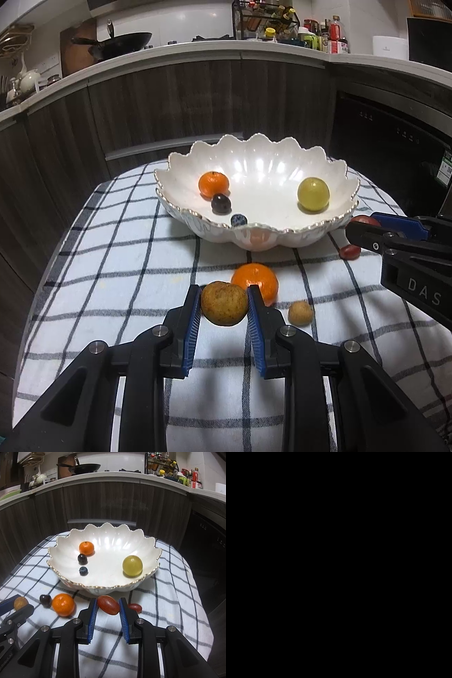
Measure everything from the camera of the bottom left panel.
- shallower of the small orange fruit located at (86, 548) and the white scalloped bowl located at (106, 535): The small orange fruit
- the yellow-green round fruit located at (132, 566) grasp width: 4.6 cm
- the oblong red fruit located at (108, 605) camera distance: 10.9 cm
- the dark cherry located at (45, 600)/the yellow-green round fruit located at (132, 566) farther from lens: The yellow-green round fruit
